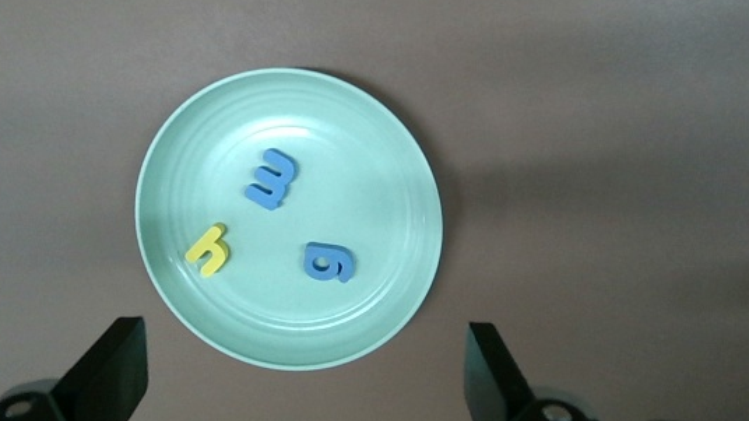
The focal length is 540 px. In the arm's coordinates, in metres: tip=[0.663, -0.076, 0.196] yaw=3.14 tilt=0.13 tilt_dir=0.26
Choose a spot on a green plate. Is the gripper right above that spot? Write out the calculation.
Green plate: at (362, 195)
Going straight down, the gripper lands at: (361, 202)
Offset right in the picture: about 0.001 m
Offset up in the picture: about 0.005 m
Picture right, in the arm's axes = (cos(yaw), sin(yaw)) = (cos(3.14), sin(3.14)) = (-1.000, 0.002)
Picture up, in the arm's axes = (-sin(yaw), cos(yaw)) = (-0.002, -1.000)
Move = offset right * picture right + offset up * picture up = 0.001 * (-1.000, 0.002) + 0.005 * (-0.002, -1.000) = (-0.001, -0.005) m
Goal = tip + move = (0.663, -0.076) + (-0.001, -0.005) = (0.662, -0.081) m
Distance to move = sqrt((-0.001)^2 + (-0.005)^2) = 0.005 m
Lined up (within 0.02 m)? 0.005 < 0.02, so yes
